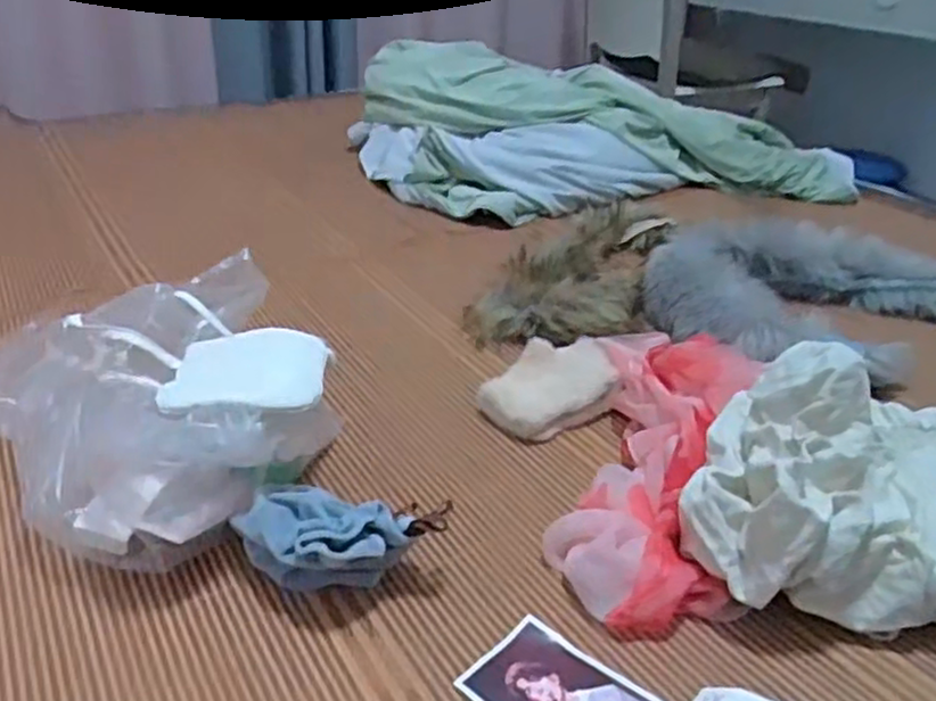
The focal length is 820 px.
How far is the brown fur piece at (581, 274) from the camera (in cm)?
100.2
